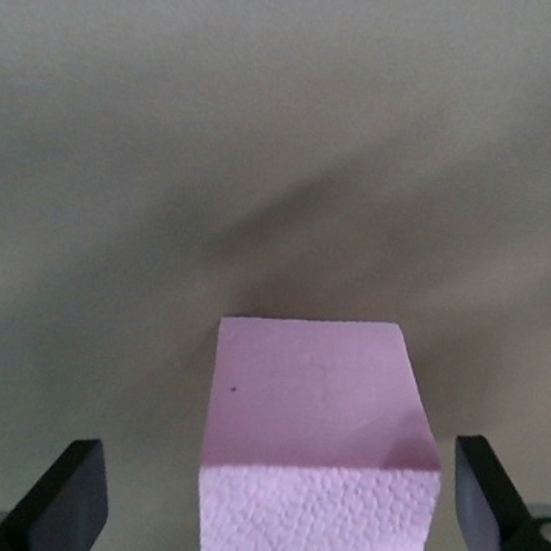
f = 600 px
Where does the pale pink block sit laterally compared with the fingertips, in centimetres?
1.1 cm right.
